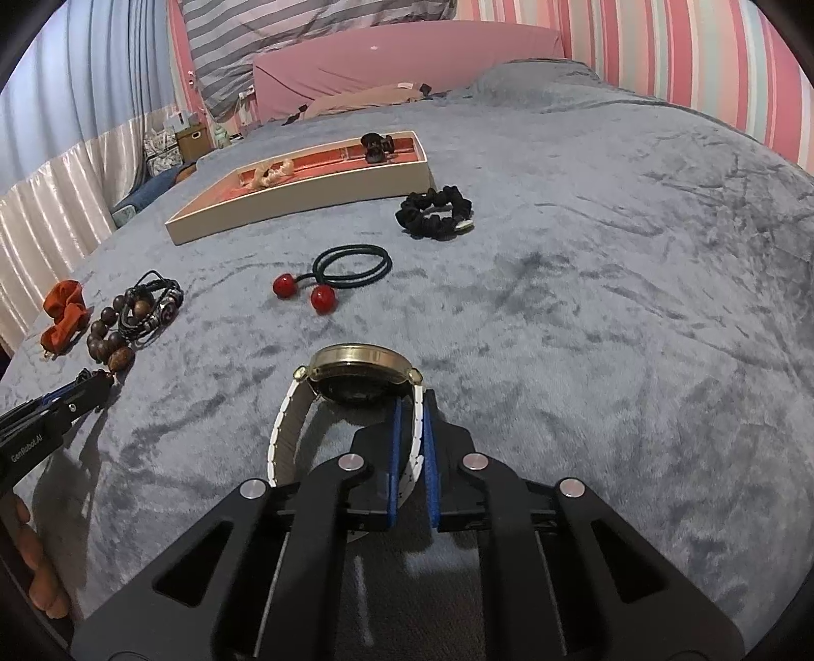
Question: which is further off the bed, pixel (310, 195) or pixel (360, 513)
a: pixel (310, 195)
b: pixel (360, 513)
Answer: b: pixel (360, 513)

